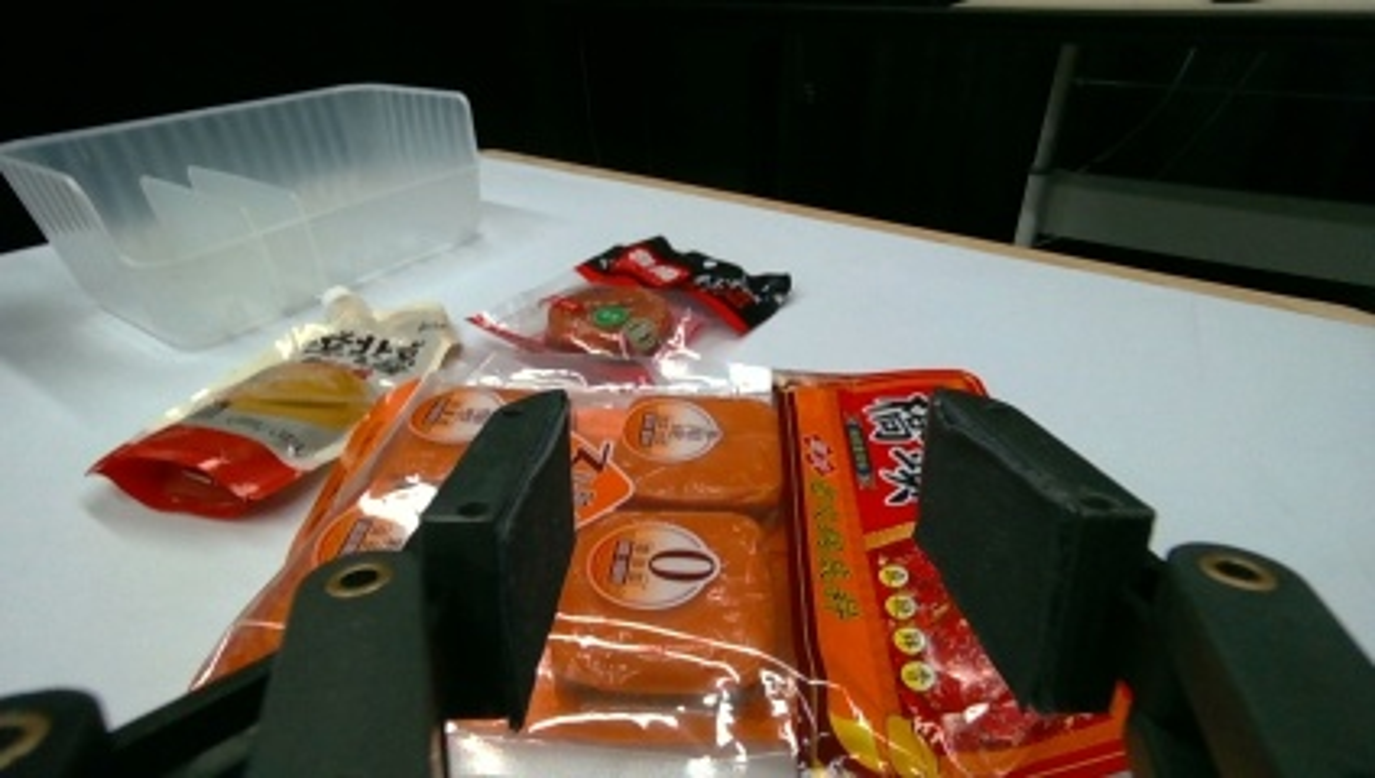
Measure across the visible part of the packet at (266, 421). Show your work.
True span ≈ 15.6 cm
Opposite edges: (151, 507), (425, 305)
Apparent span = √((425 - 151)² + (507 - 305)²) = 340 px
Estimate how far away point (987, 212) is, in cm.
214.0
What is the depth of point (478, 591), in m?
0.069
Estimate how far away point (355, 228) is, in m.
0.417
